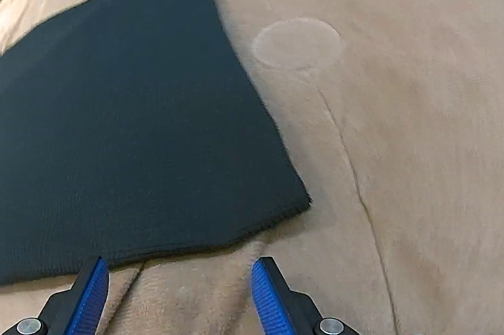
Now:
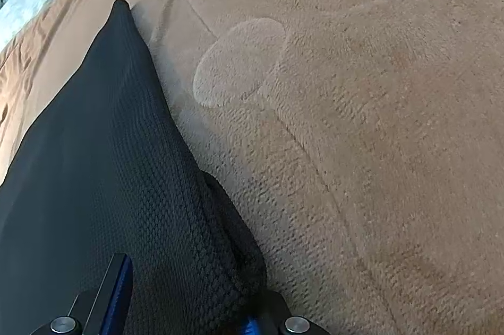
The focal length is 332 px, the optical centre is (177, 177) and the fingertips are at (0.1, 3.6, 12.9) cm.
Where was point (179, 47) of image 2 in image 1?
[243, 10]
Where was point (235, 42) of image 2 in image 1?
[296, 29]
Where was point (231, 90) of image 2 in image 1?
[287, 61]
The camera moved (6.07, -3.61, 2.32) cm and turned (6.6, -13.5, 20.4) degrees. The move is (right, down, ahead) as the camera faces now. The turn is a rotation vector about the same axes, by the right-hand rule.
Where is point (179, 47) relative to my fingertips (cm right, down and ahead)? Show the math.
In image 1: (243, 10)
Lens distortion: large, but it has little effect on this depth
With the camera's turn undone = (243, 10) rotated by (-6.6, 13.5, -20.4) degrees = (264, 21)
Parallax in x = 264 - 179 = 85 px
Pixels from centre = 264 - 177 = 87 px
Depth = (focal length * move right - pixels from centre * move ahead) / parallax = (332 * 6.07 - 87 * 2.32) / 85 = (2015.24 - 201.84) / 85 = 1813.4 / 85 = 21.3 cm
Right of the camera ~ 0.1 cm
Down from the camera ~ -8.9 cm
From the fingertips = (right, down, depth) - fingertips = (0.1, -8.9, 21.3) - (0.1, 3.6, 12.9) = (0.0, -12.5, 8.4) cm
Between the fingers? no
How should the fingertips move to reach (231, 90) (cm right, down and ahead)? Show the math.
In image 1: (287, 61)
Lens distortion: large, but it has little effect on this depth
With the camera's turn undone = (287, 61) rotated by (-6.6, 13.5, -20.4) degrees = (329, 46)
Parallax in x = 329 - 231 = 98 px
Pixels from centre = 329 - 177 = 152 px
Depth = (focal length * move right - pixels from centre * move ahead) / parallax = (332 * 6.07 - 152 * 2.32) / 98 = (2015.24 - 352.64) / 98 = 1662.6 / 98 = 17.0 cm
Right of the camera ~ 2.9 cm
Down from the camera ~ -4.6 cm
From the fingertips = (right, down, depth) - fingertips = (2.9, -4.6, 17.0) - (0.1, 3.6, 12.9) = (2.8, -8.2, 4.1) cm
Between the fingers? no
